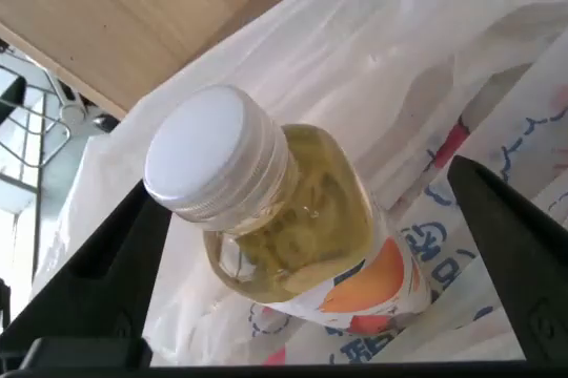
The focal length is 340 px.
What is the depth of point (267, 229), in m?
0.102
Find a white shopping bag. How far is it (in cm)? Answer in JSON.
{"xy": [433, 79], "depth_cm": 25.8}
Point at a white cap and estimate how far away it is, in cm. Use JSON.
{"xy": [216, 163], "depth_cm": 8.3}
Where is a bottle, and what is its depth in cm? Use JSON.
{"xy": [250, 177], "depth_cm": 8.7}
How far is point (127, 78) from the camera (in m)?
0.522
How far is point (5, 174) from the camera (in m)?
2.488
